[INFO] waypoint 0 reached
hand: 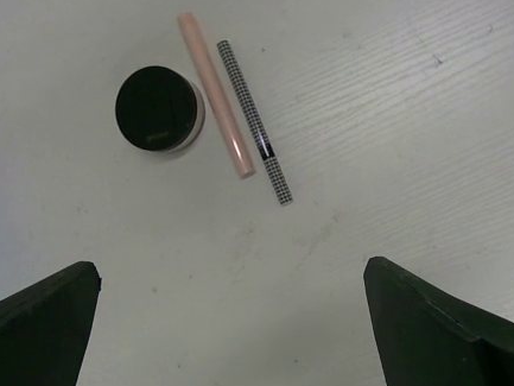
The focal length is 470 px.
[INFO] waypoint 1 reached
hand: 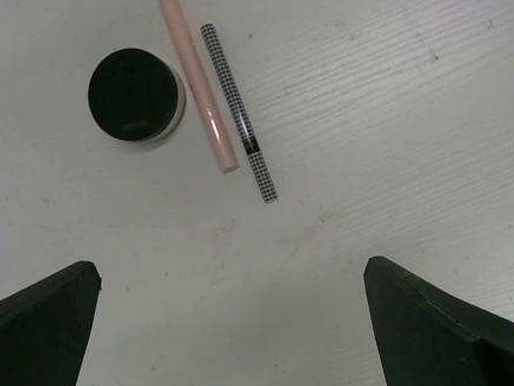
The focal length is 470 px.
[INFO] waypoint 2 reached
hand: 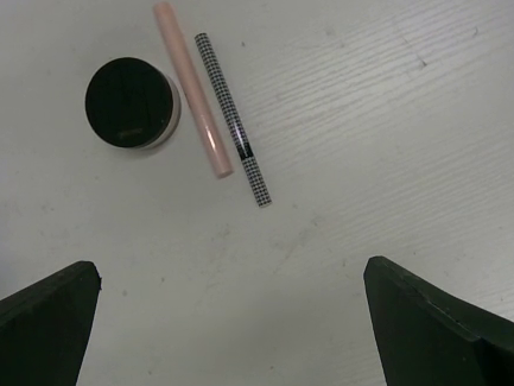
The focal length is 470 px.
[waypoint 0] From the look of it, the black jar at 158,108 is 33.7 centimetres from the camera.
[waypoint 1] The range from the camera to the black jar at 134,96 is 31.4 centimetres.
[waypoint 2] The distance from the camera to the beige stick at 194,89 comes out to 33.6 centimetres.
